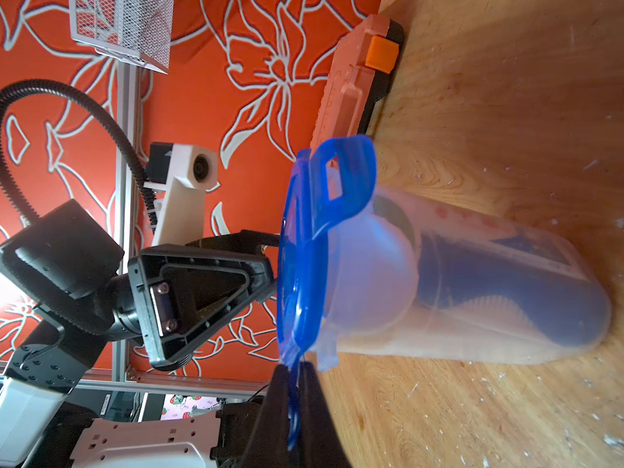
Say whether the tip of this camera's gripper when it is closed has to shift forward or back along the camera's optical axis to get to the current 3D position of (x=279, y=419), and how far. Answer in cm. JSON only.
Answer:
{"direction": "back", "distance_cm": 2.6}

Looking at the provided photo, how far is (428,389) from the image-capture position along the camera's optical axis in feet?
0.751

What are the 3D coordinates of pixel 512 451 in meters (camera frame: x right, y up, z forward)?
(0.116, -0.118, 0.163)

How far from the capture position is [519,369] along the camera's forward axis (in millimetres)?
166

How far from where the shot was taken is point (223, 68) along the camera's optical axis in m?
0.500

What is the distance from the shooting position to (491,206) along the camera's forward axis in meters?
0.200

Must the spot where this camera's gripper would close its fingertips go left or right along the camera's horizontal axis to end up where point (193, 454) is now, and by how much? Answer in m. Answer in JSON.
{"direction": "left", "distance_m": 0.152}

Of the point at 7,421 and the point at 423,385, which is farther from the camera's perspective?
the point at 7,421

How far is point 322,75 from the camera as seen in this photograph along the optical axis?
1.770ft

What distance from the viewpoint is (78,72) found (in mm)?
451

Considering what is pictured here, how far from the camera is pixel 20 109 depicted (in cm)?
45.7

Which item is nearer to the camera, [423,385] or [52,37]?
[423,385]

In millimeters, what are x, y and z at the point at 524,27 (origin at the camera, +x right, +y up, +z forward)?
(154, 141, 198)

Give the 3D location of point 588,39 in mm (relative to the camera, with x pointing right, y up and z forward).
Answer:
(158, 104, 159)

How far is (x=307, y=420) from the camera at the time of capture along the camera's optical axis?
7.0 centimetres

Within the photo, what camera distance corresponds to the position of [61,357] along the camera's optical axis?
0.738 feet

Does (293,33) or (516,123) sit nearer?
(516,123)

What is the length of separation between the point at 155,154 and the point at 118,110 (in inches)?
15.36

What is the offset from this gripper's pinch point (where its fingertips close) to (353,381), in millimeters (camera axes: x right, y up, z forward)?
(59, -128, 251)

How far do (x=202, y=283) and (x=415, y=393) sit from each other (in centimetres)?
20.5

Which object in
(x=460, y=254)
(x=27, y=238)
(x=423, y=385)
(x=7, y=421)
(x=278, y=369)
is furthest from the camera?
(x=7, y=421)

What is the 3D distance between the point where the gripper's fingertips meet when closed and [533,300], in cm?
11.3

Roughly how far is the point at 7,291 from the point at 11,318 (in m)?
0.071

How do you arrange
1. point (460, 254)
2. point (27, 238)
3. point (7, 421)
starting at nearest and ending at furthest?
point (460, 254) < point (27, 238) < point (7, 421)

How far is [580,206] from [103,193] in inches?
27.80

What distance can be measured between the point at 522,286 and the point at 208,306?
0.166 metres

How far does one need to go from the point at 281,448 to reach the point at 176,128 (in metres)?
0.585
